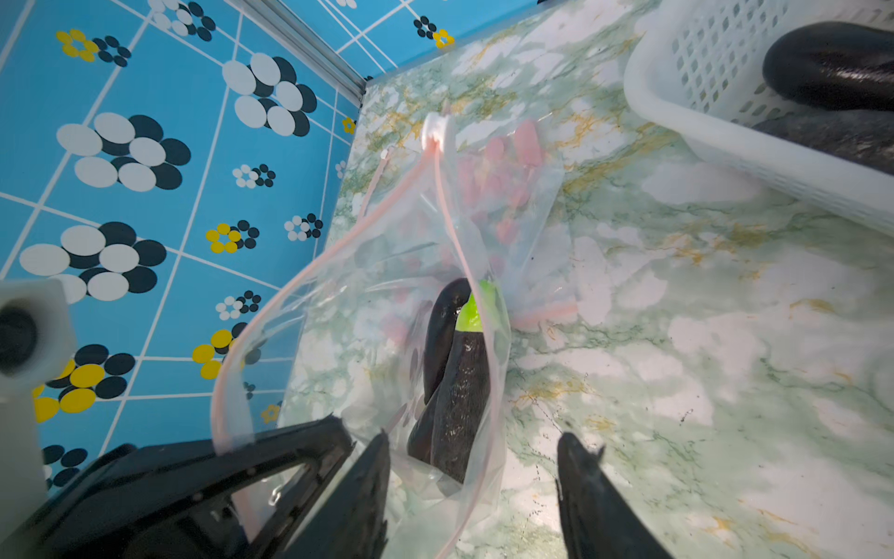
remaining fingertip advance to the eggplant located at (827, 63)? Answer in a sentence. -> Along where the gripper points, the separation between its tips and the eggplant located at (827, 63) is 18.3 cm.
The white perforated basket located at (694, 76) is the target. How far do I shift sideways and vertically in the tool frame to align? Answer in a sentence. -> Aligning the claw with the white perforated basket located at (694, 76) in the tool frame takes 17.1 cm to the right and 10.7 cm up.
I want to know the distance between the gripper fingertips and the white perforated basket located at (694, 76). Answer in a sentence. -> The distance from the fingertips to the white perforated basket located at (694, 76) is 29.3 cm.
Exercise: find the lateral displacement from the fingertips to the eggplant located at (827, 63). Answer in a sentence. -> To line the gripper up with the eggplant located at (827, 63), it needs to move 24.0 cm to the right.
